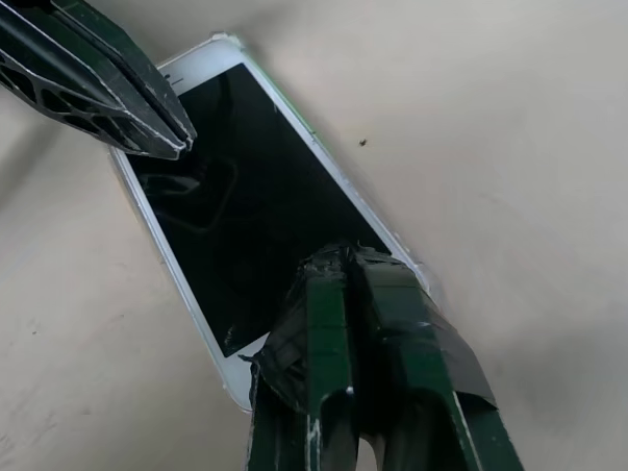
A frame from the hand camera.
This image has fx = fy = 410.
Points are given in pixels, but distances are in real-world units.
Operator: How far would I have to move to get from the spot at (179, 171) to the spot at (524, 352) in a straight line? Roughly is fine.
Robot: About 107 millimetres, straight-line.
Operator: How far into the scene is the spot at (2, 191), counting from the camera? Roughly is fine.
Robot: 138 millimetres, roughly.
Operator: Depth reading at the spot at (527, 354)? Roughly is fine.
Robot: I'd say 98 millimetres.
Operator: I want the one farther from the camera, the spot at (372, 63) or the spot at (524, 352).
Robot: Probably the spot at (372, 63).
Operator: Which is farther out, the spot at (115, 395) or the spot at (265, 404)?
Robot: That's the spot at (115, 395).
